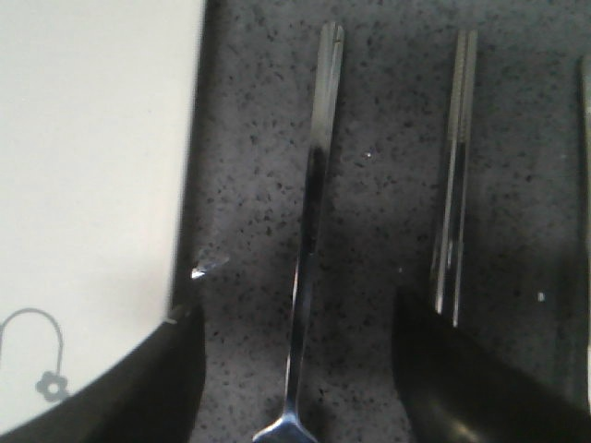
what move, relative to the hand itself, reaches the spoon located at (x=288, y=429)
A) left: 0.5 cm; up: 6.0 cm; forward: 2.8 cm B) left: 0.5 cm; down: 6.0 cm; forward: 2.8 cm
B)
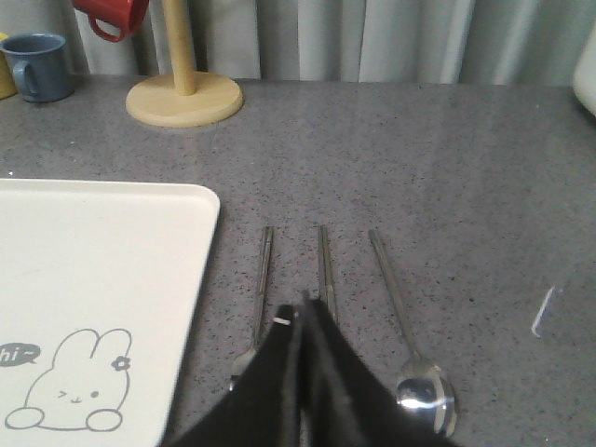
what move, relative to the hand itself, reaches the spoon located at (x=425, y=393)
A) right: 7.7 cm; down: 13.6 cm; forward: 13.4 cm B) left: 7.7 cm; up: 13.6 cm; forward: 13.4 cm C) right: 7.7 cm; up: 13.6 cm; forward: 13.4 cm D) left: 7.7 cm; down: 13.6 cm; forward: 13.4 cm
A)
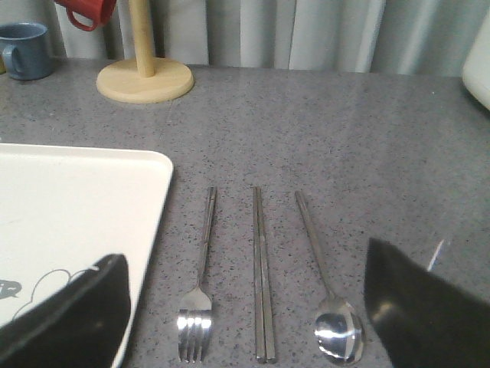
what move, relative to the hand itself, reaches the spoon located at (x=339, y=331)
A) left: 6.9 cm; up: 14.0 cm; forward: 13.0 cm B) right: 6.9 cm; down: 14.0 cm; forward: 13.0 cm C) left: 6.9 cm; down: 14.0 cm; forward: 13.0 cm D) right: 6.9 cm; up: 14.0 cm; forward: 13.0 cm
B)
